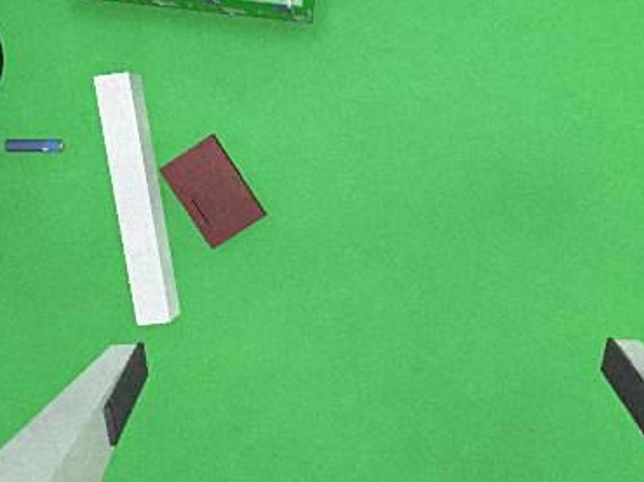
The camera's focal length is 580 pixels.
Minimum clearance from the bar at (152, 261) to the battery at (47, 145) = 4 centimetres
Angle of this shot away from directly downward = 12 degrees
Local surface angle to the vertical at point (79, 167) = 90 degrees
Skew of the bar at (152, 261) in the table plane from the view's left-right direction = 82 degrees
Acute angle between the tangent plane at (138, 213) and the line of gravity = 90 degrees
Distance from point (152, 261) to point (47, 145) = 13 centimetres
